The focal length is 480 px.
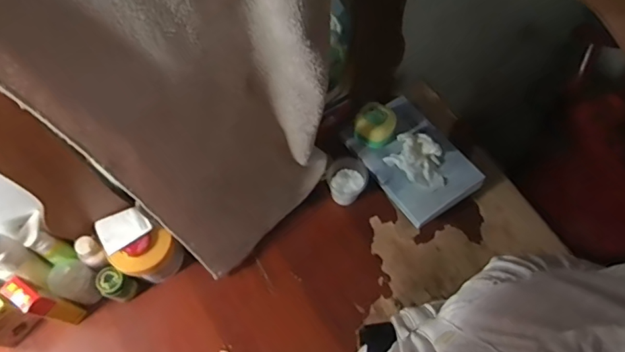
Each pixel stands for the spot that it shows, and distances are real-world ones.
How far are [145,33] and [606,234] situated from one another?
3.602ft

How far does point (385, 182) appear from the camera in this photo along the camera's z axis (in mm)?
774

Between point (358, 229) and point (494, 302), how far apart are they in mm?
479

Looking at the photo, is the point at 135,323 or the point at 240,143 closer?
the point at 240,143

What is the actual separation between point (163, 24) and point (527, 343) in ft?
1.204

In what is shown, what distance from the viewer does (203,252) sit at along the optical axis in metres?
0.653

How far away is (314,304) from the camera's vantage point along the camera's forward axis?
2.410 ft

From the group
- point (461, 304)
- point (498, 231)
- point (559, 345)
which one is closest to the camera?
point (559, 345)

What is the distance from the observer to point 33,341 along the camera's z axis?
0.712m

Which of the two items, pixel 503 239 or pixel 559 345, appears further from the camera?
pixel 503 239

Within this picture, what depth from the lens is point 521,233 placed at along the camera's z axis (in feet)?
2.586

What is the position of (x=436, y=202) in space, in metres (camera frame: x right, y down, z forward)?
(0.198, 0.042, 0.763)

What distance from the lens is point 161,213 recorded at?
0.564 meters

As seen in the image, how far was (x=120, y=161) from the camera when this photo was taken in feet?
1.609

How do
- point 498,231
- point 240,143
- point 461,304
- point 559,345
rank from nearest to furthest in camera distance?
point 559,345 < point 461,304 < point 240,143 < point 498,231

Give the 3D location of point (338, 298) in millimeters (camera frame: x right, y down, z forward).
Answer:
(40, 190, 740)

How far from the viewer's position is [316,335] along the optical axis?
0.713 metres

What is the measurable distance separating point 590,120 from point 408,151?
0.540 metres

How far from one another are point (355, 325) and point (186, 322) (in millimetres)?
257

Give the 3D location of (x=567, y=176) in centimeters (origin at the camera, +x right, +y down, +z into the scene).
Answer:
(60.9, 0.2, 113.7)

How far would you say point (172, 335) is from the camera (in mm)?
717

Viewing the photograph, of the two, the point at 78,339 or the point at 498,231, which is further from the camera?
the point at 498,231

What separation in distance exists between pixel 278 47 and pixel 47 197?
0.329m
